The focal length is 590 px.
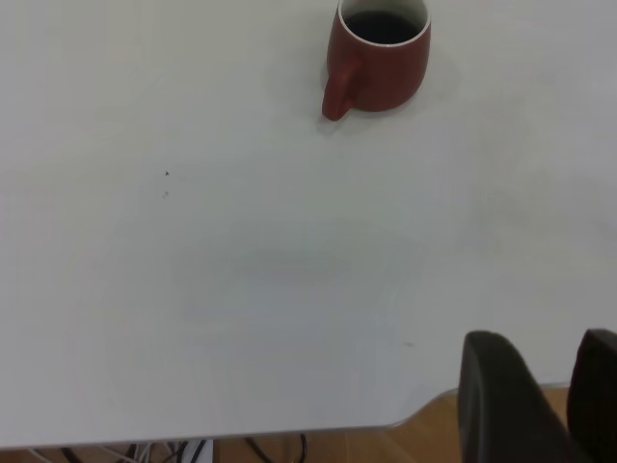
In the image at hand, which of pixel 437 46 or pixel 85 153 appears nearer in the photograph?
pixel 85 153

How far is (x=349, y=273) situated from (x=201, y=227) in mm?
137

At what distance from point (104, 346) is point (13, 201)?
6.54 inches

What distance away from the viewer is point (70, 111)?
57.2 centimetres

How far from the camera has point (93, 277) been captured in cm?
50.0

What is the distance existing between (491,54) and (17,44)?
481 millimetres

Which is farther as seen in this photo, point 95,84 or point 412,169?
point 95,84

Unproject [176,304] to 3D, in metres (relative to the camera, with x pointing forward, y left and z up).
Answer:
(0.489, 0.114, -0.054)

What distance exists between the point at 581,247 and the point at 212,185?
32.7 centimetres

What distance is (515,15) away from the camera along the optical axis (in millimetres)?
621

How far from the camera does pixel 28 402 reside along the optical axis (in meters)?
0.46

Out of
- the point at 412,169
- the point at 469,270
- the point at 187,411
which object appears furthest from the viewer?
the point at 412,169

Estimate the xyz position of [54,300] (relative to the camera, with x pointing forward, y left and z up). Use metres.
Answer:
(0.491, 0.215, -0.051)

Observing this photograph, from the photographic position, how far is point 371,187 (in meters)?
0.54

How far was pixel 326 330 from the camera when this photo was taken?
1.571ft

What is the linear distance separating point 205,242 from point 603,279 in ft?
1.10

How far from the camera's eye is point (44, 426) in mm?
449

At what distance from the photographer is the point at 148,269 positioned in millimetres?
502

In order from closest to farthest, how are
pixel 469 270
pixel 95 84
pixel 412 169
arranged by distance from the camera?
pixel 469 270 → pixel 412 169 → pixel 95 84

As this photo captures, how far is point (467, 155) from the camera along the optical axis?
54.9 cm

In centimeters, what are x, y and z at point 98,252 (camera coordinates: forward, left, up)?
(50.9, 18.5, -1.2)

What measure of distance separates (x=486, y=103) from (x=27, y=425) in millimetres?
485

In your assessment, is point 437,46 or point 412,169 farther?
point 437,46
